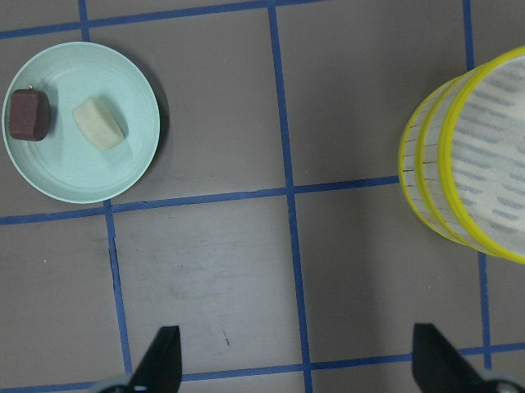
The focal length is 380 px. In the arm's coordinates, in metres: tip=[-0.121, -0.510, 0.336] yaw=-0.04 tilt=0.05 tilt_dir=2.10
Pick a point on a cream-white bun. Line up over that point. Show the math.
Cream-white bun: at (98, 125)
Where the gripper would land: (282, 226)
Gap right in the image: about -0.219 m
Gap up in the image: about 0.128 m
Image right, in the arm's axes = (cos(yaw), sin(yaw)) = (cos(-0.04), sin(-0.04)) = (0.999, -0.040)
Image up, in the arm's axes = (-sin(yaw), cos(yaw)) = (0.040, 0.999)
Move = gap right * image right + gap up * image up = -0.219 * (0.999, -0.040) + 0.128 * (0.040, 0.999) = (-0.214, 0.137) m
Goal = tip + move = (-0.121, -0.510) + (-0.214, 0.137) = (-0.335, -0.373) m
Distance to move = sqrt((-0.214)^2 + 0.137^2) = 0.254 m
Lined up before the move (within 0.02 m)? 0.254 >= 0.02, so no
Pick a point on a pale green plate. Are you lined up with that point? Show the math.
Pale green plate: at (82, 177)
Where the gripper would land: (282, 226)
Gap right in the image: about -0.260 m
Gap up in the image: about 0.067 m
Image right, in the arm's axes = (cos(yaw), sin(yaw)) = (cos(-0.04), sin(-0.04)) = (0.999, -0.040)
Image up, in the arm's axes = (-sin(yaw), cos(yaw)) = (0.040, 0.999)
Move = gap right * image right + gap up * image up = -0.260 * (0.999, -0.040) + 0.067 * (0.040, 0.999) = (-0.257, 0.077) m
Goal = tip + move = (-0.121, -0.510) + (-0.257, 0.077) = (-0.378, -0.433) m
Distance to move = sqrt((-0.257)^2 + 0.077^2) = 0.268 m
Lined up (within 0.02 m)? 0.268 >= 0.02, so no
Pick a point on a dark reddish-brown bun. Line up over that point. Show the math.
Dark reddish-brown bun: at (29, 115)
Where the gripper would land: (282, 226)
Gap right in the image: about -0.302 m
Gap up in the image: about 0.141 m
Image right, in the arm's axes = (cos(yaw), sin(yaw)) = (cos(-0.04), sin(-0.04)) = (0.999, -0.040)
Image up, in the arm's axes = (-sin(yaw), cos(yaw)) = (0.040, 0.999)
Move = gap right * image right + gap up * image up = -0.302 * (0.999, -0.040) + 0.141 * (0.040, 0.999) = (-0.296, 0.153) m
Goal = tip + move = (-0.121, -0.510) + (-0.296, 0.153) = (-0.417, -0.357) m
Distance to move = sqrt((-0.296)^2 + 0.153^2) = 0.333 m
Lined up before the move (within 0.02 m)? 0.333 >= 0.02, so no
